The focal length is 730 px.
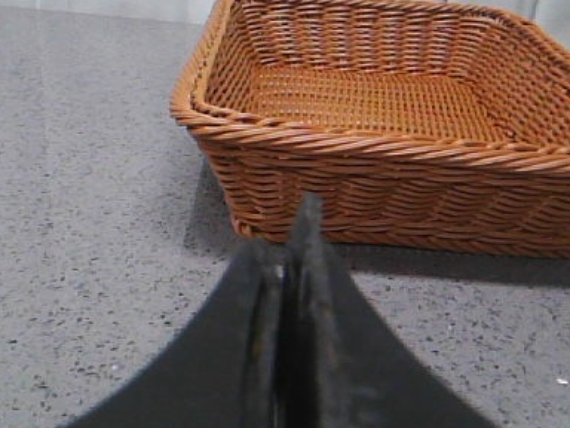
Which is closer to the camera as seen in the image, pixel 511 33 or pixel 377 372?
pixel 377 372

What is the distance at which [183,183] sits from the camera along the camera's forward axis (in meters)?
0.398

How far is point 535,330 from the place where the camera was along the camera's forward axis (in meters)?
0.303

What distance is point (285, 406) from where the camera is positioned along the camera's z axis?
0.096 metres

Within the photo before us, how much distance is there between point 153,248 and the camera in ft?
1.098

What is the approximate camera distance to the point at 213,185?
399 millimetres

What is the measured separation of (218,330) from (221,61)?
36.2 centimetres

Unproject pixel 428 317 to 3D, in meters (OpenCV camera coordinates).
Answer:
(0.058, 0.042, 0.304)

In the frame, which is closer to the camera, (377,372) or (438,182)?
(377,372)

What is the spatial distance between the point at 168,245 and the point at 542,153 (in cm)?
16.8

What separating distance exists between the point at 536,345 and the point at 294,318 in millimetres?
219

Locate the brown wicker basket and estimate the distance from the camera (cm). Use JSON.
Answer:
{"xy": [441, 183], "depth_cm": 30.7}

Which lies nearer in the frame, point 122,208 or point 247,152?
point 247,152

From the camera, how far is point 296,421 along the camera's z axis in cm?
8.8

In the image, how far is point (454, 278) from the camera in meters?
0.333

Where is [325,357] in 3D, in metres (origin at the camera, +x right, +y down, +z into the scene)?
(0.004, 0.015, 0.080)

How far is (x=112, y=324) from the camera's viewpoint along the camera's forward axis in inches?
11.10

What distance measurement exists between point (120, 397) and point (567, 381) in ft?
0.789
